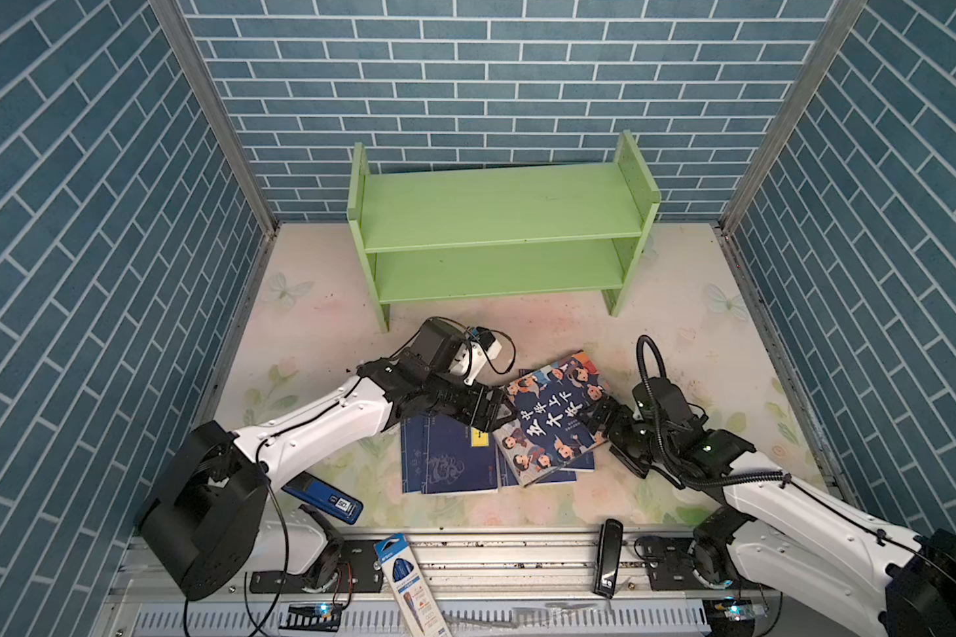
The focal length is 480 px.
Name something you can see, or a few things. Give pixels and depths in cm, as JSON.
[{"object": "green two-tier shelf", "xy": [434, 236], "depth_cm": 82.9}]
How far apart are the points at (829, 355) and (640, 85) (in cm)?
64.7
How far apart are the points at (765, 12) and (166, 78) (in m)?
1.11
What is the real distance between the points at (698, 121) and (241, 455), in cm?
105.4
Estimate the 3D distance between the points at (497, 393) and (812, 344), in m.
0.68
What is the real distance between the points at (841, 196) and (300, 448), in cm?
99.1
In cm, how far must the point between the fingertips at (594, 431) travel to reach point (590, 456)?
4.4
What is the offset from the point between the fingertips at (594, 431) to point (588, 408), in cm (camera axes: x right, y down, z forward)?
-1.8, -5.1, -3.7
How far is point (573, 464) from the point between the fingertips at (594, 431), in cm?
7.2
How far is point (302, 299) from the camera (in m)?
1.10
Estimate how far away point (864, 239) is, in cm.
83.7
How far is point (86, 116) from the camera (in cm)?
69.8
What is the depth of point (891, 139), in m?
0.78
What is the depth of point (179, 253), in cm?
91.2
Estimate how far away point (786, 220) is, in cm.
105.5
